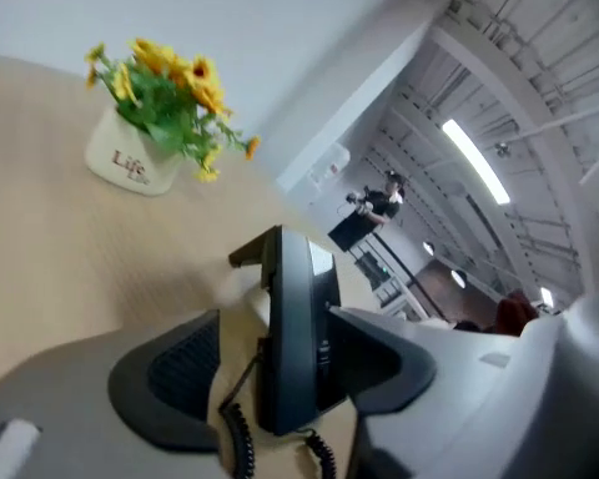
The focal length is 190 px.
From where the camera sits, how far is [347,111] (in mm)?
1189

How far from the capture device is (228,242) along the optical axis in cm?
27.8

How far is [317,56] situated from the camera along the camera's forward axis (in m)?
0.819

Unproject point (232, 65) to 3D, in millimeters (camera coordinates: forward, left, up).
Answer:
(525, 235, 678)

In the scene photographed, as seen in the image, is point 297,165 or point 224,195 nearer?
point 224,195

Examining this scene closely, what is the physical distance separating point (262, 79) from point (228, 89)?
20.3 centimetres

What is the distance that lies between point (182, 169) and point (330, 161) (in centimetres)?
176.6

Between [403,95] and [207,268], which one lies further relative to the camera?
[403,95]

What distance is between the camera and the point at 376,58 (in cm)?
90.4

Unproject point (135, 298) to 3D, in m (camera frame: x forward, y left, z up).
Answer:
(0.115, 0.128, -0.052)

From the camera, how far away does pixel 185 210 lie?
23.7 centimetres

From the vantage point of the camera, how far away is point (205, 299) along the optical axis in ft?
0.572

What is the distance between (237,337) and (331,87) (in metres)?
1.403

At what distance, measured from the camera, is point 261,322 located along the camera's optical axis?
220 mm

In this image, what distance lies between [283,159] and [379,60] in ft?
3.127

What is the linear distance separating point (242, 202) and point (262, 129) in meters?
0.884

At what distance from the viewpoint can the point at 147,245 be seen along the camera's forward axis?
153mm

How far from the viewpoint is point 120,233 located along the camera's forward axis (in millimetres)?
132

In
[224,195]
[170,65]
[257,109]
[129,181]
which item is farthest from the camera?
[257,109]

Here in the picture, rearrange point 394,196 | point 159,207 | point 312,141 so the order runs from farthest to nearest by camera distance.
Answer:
point 394,196, point 312,141, point 159,207

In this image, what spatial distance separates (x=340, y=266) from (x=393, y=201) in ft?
6.093

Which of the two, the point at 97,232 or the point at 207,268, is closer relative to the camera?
the point at 97,232

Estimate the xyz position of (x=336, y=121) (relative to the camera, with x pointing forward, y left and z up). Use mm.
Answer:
(1195, -284, 824)
